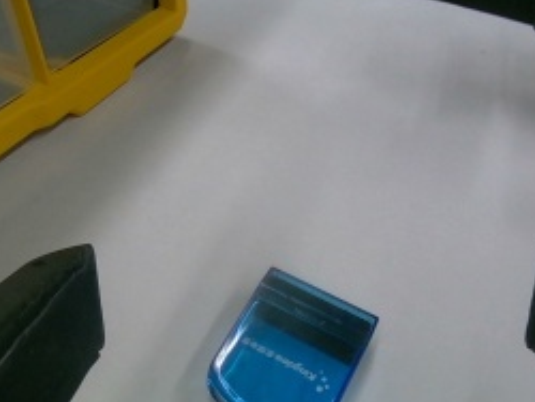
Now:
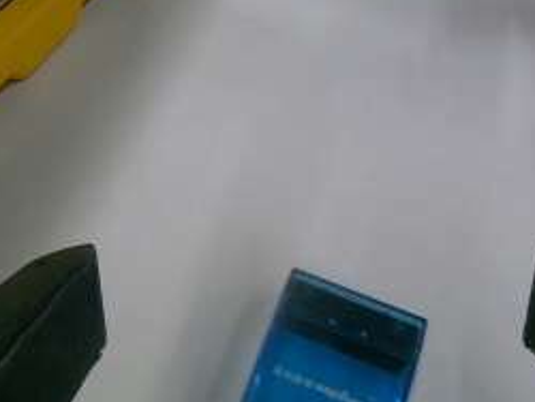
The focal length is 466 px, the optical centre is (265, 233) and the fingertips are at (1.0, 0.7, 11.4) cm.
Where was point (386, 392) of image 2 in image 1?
[334, 368]
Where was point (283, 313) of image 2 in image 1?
[257, 299]
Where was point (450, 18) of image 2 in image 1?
[441, 95]
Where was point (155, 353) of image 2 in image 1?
[149, 327]
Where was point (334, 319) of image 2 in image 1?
[299, 309]
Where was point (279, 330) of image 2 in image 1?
[252, 311]
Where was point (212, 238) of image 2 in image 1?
[211, 244]
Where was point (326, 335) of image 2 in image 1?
[291, 320]
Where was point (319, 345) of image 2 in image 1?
[284, 327]
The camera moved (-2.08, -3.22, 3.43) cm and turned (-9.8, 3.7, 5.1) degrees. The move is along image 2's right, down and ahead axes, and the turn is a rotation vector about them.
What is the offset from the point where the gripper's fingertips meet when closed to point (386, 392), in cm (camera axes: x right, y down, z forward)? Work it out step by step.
In image 1: (334, 368)
Lens distortion: small
Corrected for the turn = (334, 368) rotated by (9.8, -3.7, -5.1) degrees = (309, 279)
Shift in y = 279 - 392 = -113 px
Pixels from centre = 279 - 233 = 46 px
Depth = (focal length · move down - pixels from centre · move ahead) / shift = (466 · (-3.22) - 46 · 3.43) / (-113) = (-1500.52 - 157.78) / (-113) = -1658.3 / (-113) = 14.7 cm
Right of the camera = (x - centre x) · depth / focal length = (386 - 265) · 14.7 / 466 = 3.8 cm
Down from the camera = (y - centre y) · depth / focal length = (392 - 233) · 14.7 / 466 = 5.0 cm
From the fingertips = (right, down, depth) - fingertips = (3.8, 5.0, 14.7) - (1.0, 0.7, 11.4) = (2.8, 4.3, 3.3) cm
If I closed now, would that point be between the fingertips? no
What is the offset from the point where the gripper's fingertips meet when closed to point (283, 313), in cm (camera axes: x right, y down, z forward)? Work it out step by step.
In image 1: (257, 299)
Lens distortion: small
Corrected for the turn = (257, 299) rotated by (9.8, -3.7, -5.1) degrees = (229, 221)
Shift in y = 221 - 313 = -92 px
Pixels from centre = 221 - 233 = -12 px
Depth = (focal length · move down - pixels from centre · move ahead) / shift = (466 · (-3.22) - (-12) · 3.43) / (-92) = (-1500.52 - (-41.16)) / (-92) = -1459.36 / (-92) = 15.9 cm
Right of the camera = (x - centre x) · depth / focal length = (283 - 265) · 15.9 / 466 = 0.6 cm
Down from the camera = (y - centre y) · depth / focal length = (313 - 233) · 15.9 / 466 = 2.7 cm
From the fingertips = (right, down, depth) - fingertips = (0.6, 2.7, 15.9) - (1.0, 0.7, 11.4) = (-0.4, 2.0, 4.5) cm
If I closed now, would that point be between the fingertips? no
